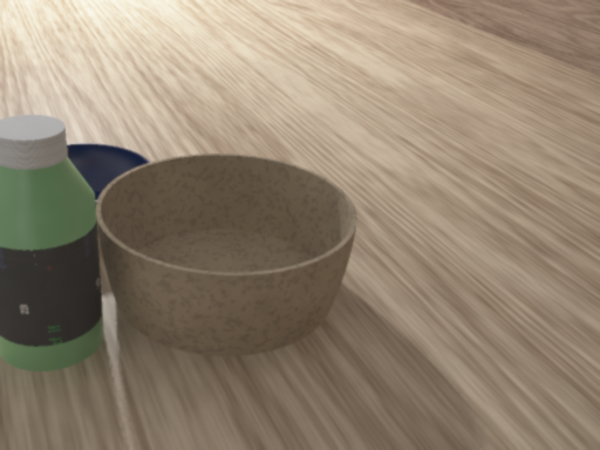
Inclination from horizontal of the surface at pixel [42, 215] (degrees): 61
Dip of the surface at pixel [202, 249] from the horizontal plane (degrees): 0
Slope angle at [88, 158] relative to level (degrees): 63
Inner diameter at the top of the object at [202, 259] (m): 0.135
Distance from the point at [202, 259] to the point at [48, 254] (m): 0.129
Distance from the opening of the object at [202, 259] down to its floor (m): 0.050
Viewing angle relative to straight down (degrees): 61
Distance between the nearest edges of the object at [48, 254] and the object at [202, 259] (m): 0.005
